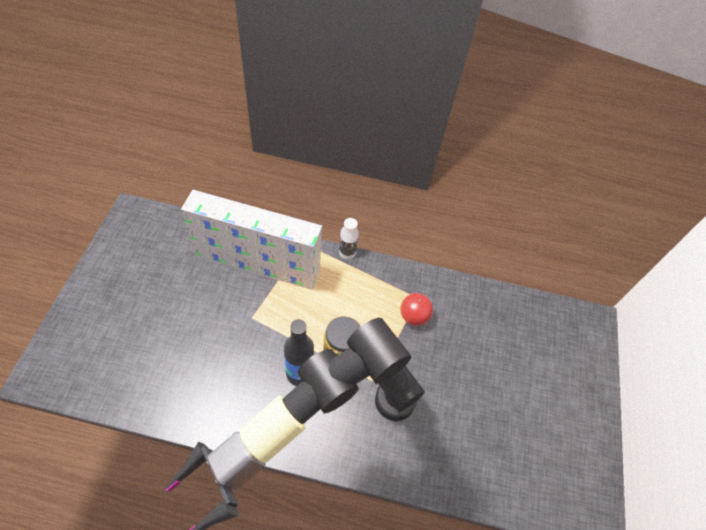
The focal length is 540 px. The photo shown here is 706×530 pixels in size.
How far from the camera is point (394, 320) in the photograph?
126.4cm

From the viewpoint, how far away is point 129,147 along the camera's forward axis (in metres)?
2.68

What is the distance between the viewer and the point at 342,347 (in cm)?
110.8

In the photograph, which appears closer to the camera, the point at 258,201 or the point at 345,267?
the point at 345,267

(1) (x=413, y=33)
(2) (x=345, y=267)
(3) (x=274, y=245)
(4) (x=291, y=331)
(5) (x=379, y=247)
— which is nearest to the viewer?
(4) (x=291, y=331)

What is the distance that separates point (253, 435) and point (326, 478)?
337mm

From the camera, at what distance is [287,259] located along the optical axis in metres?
1.21

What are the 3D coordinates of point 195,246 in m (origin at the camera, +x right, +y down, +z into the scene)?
(-0.369, -0.045, 1.275)

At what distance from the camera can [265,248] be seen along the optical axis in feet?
3.92

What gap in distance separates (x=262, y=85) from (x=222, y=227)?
137.6 centimetres

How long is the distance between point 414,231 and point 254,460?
6.040 feet

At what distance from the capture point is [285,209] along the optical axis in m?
2.54

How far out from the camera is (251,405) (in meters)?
1.13

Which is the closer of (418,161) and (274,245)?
(274,245)

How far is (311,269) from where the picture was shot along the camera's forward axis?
1.21 m

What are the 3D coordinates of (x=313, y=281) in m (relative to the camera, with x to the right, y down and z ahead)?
(-0.091, 0.038, 1.266)

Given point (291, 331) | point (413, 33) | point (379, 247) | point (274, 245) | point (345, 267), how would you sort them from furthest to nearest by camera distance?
1. point (379, 247)
2. point (413, 33)
3. point (345, 267)
4. point (274, 245)
5. point (291, 331)

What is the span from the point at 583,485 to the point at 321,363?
0.66m

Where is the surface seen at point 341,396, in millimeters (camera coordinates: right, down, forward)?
(-16, 193, 799)

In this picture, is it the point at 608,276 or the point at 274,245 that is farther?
the point at 608,276

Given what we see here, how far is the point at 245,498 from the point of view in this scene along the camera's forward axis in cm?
187.0

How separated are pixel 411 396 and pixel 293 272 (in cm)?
39.8

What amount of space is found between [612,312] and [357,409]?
669mm
